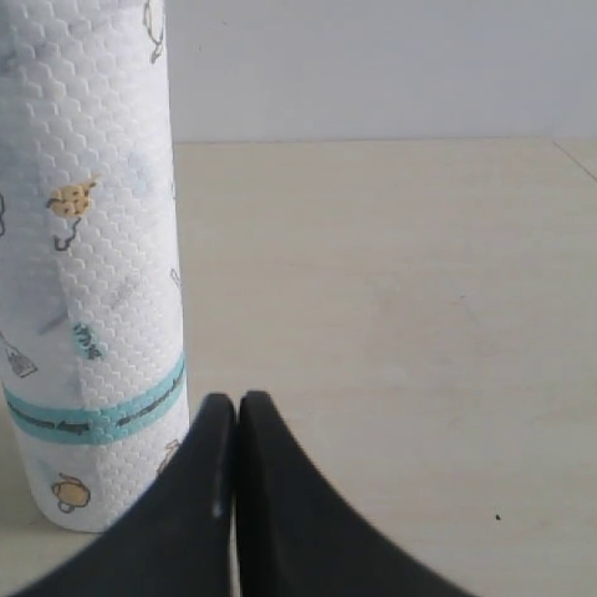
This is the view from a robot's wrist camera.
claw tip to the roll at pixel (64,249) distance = 112 millimeters
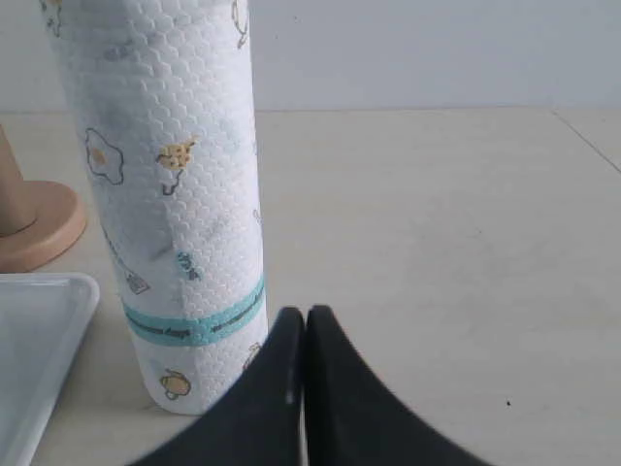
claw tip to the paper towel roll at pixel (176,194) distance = 112 millimeters
